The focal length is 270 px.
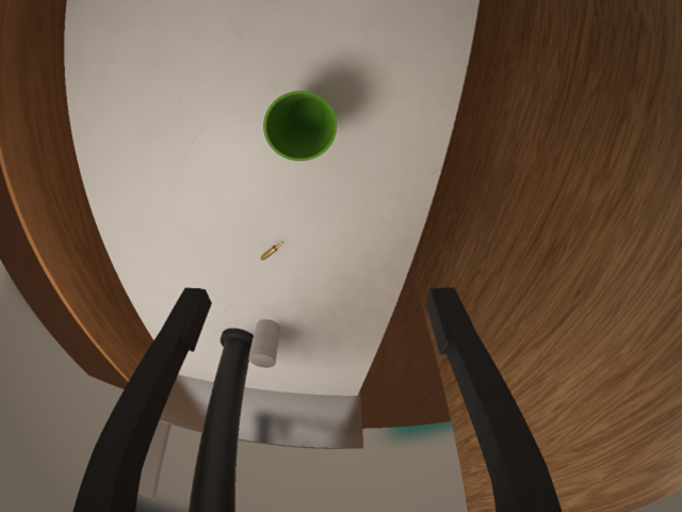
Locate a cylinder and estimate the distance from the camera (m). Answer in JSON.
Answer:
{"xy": [264, 344], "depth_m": 0.489}

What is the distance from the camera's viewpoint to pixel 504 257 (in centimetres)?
62.4

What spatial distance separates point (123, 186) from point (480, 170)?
91.6 cm

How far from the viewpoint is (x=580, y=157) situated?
14.19 inches

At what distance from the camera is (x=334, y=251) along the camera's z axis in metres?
0.430

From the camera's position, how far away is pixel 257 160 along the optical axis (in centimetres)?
33.4

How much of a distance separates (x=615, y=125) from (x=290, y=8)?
1.781 feet

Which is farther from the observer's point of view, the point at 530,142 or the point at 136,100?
the point at 530,142

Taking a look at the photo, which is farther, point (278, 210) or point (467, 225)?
point (467, 225)

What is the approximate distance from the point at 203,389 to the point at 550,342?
0.955m

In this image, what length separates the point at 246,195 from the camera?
36.5cm

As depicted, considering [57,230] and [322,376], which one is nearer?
[57,230]

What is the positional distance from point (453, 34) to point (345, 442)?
0.924 m

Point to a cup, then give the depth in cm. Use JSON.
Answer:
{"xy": [299, 126], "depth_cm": 30.5}

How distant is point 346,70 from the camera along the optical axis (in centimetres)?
26.6

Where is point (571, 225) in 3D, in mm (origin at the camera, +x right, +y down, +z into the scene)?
(454, -60, 397)

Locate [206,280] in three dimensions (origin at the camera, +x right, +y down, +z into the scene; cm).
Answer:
(-25.3, 4.5, 46.6)

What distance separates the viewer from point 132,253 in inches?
16.66

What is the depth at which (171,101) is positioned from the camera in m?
0.270

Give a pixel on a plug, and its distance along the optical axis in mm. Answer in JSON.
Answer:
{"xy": [271, 251], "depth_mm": 416}
